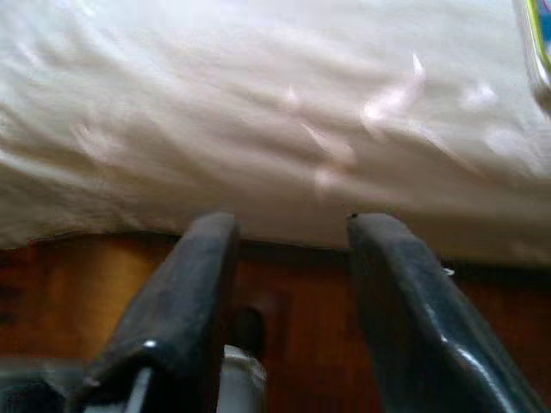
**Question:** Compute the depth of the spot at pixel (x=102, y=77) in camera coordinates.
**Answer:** approximately 31.3 cm

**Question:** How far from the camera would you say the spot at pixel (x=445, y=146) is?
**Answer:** approximately 30.2 cm

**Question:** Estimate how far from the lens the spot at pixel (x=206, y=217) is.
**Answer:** approximately 8.7 cm

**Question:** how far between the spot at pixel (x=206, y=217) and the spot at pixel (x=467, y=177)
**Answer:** approximately 30.3 cm

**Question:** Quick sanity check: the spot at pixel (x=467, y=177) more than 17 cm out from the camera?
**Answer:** yes

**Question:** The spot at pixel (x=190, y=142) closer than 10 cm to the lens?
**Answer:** no

